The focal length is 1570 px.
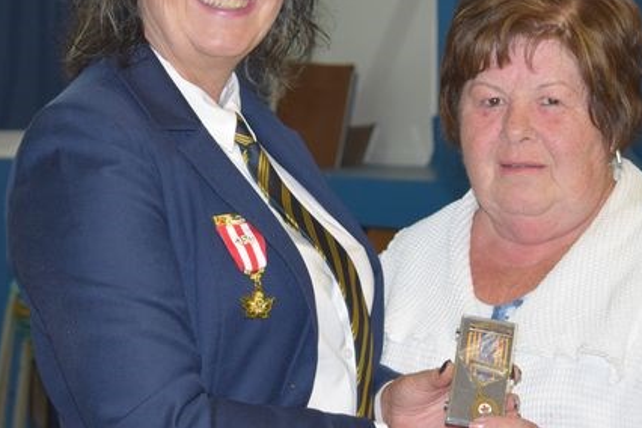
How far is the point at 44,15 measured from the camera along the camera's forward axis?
7.45 m

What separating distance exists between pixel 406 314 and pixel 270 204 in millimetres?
384

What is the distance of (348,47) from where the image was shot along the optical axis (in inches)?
278

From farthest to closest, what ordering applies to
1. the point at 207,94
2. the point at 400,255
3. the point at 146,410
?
the point at 400,255, the point at 207,94, the point at 146,410

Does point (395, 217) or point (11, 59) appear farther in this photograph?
point (11, 59)

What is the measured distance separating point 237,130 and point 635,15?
542 mm

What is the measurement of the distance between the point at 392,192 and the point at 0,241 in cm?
269

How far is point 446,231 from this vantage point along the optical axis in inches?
90.0

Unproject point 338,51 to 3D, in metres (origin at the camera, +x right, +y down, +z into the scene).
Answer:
(0.08, -0.73, 7.08)

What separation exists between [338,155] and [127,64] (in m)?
4.71

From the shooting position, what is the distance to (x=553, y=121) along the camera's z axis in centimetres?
202

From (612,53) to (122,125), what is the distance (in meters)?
0.66

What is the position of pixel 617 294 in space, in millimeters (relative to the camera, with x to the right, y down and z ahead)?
(372, 101, 1969)

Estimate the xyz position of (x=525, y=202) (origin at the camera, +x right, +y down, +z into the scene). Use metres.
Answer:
(0.27, -0.01, 2.05)

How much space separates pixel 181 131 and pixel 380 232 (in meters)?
4.15

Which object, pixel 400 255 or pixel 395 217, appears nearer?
pixel 400 255

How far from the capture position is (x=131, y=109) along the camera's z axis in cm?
177

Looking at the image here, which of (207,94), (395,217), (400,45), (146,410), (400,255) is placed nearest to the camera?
(146,410)

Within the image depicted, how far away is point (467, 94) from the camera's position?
209cm

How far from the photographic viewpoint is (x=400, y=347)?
2198 millimetres

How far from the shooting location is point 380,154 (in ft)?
22.6

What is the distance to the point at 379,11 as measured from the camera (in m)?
6.92

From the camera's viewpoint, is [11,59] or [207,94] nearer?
[207,94]
